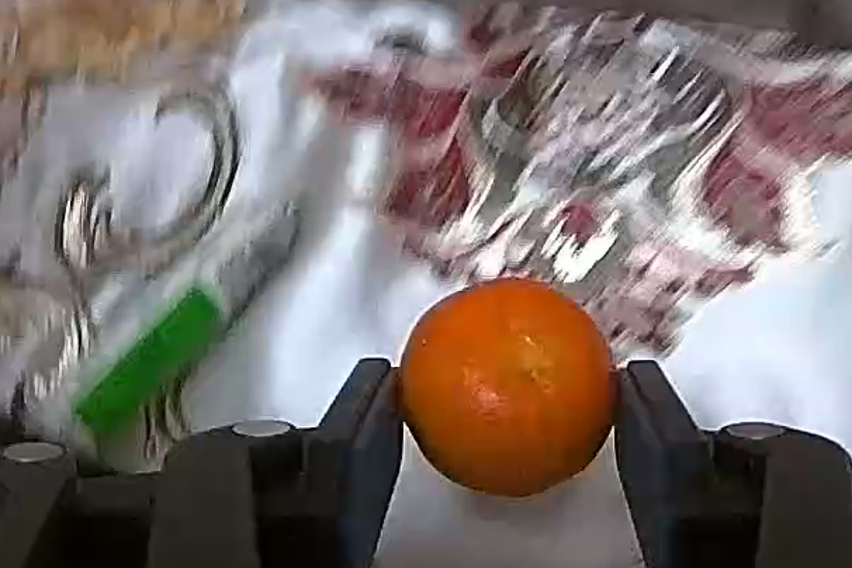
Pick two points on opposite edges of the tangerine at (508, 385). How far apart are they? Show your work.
Real size ≈ 3.0 cm
Edge pixels: (461, 291), (557, 483)
Size in the image = √((557 − 461)² + (483 − 291)²) = 215 px
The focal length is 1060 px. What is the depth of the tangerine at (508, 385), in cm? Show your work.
Depth = focal length × real size / size in the image = 1060 × 3.0 / 215 = 14.8 cm
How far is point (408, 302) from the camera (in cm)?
26.2
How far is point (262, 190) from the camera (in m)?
0.282
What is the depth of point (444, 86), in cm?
30.3
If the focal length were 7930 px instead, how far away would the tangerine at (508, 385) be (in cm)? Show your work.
Depth = focal length × real size / size in the image = 7930 × 3.0 / 215 = 110.7 cm
